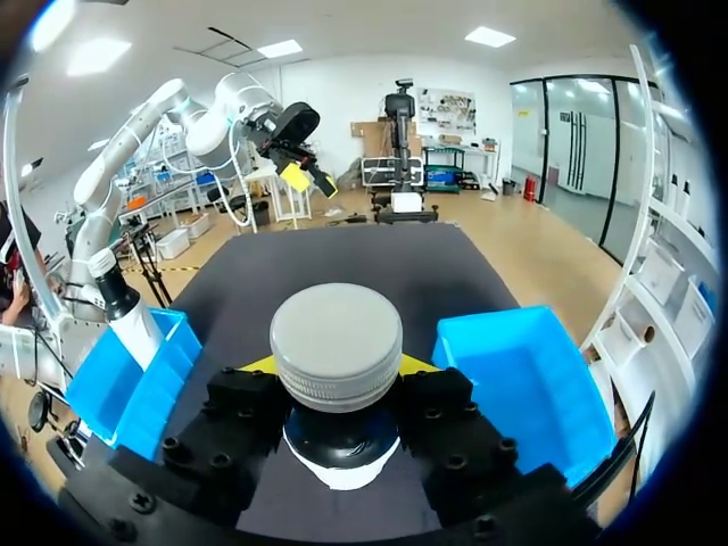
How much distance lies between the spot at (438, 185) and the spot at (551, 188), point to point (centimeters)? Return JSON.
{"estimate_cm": 206}

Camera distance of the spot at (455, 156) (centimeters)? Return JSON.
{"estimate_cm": 362}

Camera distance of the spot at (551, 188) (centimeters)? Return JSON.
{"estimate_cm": 281}

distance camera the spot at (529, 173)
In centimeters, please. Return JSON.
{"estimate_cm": 329}

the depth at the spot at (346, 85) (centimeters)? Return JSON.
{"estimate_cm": 323}

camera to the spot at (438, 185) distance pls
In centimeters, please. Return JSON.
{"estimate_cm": 356}

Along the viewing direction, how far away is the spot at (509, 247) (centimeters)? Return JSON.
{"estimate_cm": 200}

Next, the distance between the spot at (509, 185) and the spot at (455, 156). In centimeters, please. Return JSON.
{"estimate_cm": 108}

